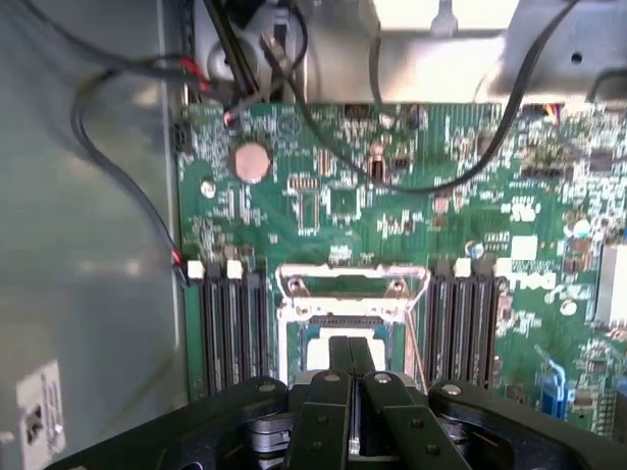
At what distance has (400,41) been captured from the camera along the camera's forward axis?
0.703 feet

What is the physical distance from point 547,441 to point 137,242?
6.51 inches

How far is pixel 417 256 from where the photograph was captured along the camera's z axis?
0.22 m

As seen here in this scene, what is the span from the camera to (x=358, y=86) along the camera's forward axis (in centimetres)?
21.8

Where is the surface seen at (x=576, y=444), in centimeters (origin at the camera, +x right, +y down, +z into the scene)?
(5.2, 4.1, 7.7)

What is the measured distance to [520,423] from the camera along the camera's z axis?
86 mm

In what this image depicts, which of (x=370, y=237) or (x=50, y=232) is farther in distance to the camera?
(x=370, y=237)

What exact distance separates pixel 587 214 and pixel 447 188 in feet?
0.26

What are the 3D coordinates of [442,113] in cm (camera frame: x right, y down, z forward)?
(6.6, -6.2, 20.5)

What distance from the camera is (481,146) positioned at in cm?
20.6

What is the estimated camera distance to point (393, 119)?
8.10 inches

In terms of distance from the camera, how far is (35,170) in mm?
116

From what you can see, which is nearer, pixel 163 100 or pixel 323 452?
pixel 323 452

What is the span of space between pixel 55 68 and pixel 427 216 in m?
0.17

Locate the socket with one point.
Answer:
[350, 291]

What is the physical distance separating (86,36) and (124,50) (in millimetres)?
27

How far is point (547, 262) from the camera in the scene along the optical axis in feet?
0.70

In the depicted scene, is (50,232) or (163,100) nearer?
(50,232)
